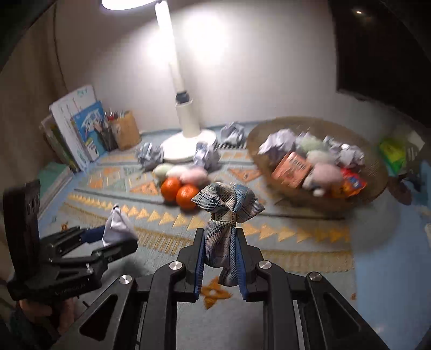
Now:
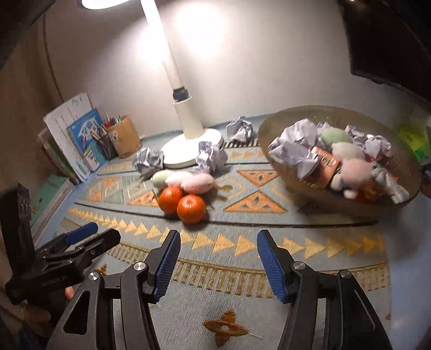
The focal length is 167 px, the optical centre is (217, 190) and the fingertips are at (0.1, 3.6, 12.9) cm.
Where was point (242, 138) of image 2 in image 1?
[234, 141]
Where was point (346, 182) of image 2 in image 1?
[316, 183]
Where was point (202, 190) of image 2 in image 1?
[198, 183]
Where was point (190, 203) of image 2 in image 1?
[187, 193]
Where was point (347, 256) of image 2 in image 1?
[315, 242]
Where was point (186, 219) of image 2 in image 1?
[183, 205]
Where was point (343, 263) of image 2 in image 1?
[310, 247]
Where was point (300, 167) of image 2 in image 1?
[278, 169]
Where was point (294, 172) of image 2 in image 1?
[273, 172]
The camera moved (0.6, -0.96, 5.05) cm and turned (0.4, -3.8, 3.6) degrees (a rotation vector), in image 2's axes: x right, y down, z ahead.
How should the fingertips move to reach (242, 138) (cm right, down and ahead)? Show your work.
In image 1: (234, 141)
Lens distortion: small
Without the rotation = (234, 141) rotated by (-0.4, 3.8, -3.6) degrees = (242, 141)
Shift in y = 141 − 138 = 3 px, too small to triangulate
Estimated depth ≈ 33.5 cm
Right of the camera ≈ 5.3 cm
Down from the camera ≈ -11.1 cm
From the fingertips = (right, down, depth) − fingertips = (5.3, -11.1, 33.5) − (0.1, 3.6, 12.9) = (5.2, -14.7, 20.6) cm
Would the fingertips close on that exact spot? no
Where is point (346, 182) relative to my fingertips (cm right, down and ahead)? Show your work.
In image 1: (316, 183)
Lens distortion: too large to triangulate
Estimated depth ≈ 14.3 cm
Right of the camera ≈ 14.2 cm
Down from the camera ≈ -0.9 cm
From the fingertips = (right, down, depth) − fingertips = (14.2, -0.9, 14.3) − (0.1, 3.6, 12.9) = (14.1, -4.5, 1.4) cm
Would the fingertips close on that exact spot? no
